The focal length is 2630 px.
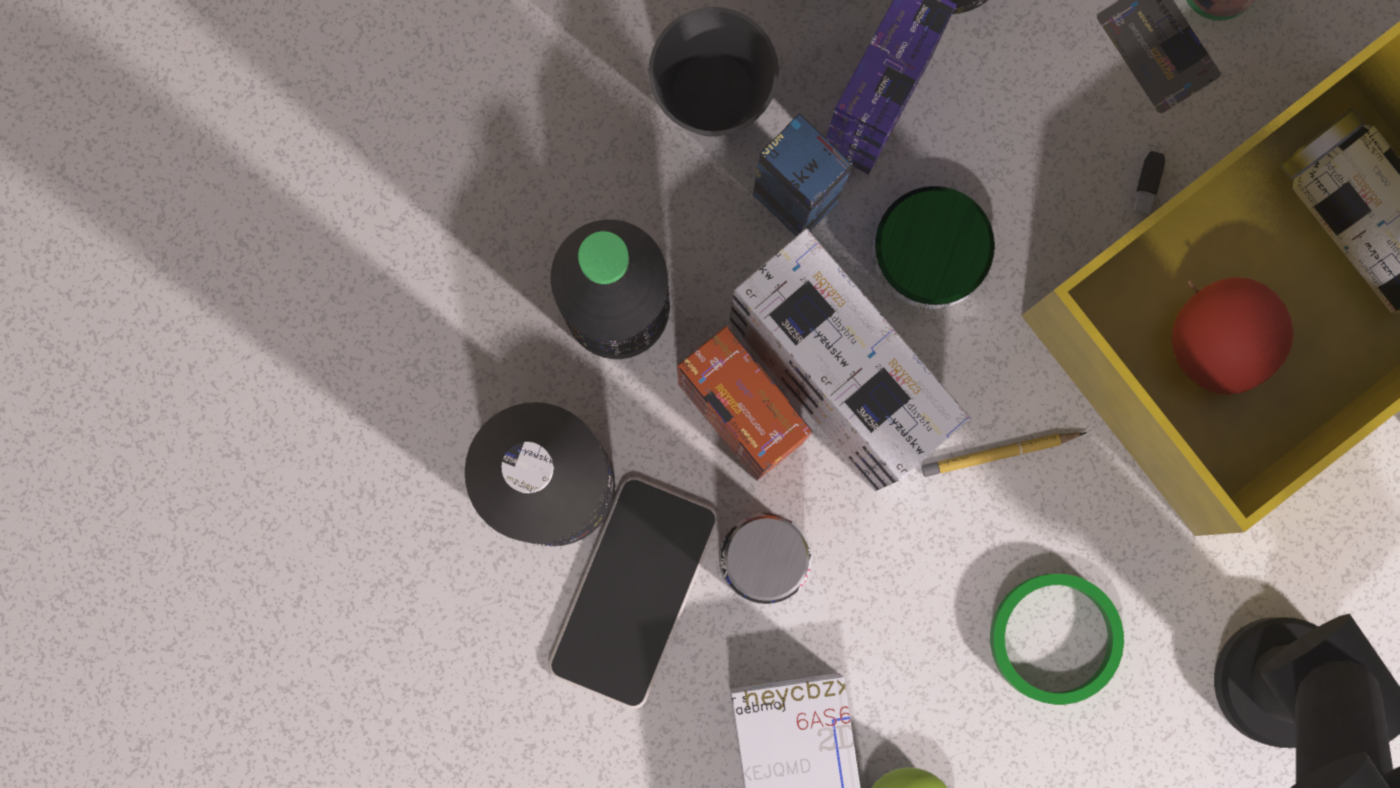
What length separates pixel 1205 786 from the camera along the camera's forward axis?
1.866 meters

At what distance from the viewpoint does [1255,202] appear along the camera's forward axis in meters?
1.891

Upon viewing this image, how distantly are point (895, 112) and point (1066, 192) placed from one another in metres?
0.227

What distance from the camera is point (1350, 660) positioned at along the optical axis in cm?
166.2

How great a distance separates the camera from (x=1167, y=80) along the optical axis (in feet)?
6.232

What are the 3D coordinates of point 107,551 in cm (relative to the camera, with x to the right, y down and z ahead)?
(-42.2, 11.2, 187.4)

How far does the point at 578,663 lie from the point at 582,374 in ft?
0.675

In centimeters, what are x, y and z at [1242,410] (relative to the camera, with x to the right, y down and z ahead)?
(38.8, 1.2, 188.1)

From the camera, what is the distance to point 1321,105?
189.6 centimetres

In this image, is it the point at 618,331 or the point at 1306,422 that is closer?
the point at 618,331

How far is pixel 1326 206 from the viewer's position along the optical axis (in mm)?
1838

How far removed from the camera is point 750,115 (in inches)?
72.75

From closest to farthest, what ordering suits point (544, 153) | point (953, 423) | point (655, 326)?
point (953, 423) < point (655, 326) < point (544, 153)

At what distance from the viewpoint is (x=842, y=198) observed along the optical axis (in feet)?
6.212

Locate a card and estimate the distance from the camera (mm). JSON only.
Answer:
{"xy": [1159, 49], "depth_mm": 1901}

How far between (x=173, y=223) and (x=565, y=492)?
44.7cm

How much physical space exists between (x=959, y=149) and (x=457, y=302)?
1.239 feet
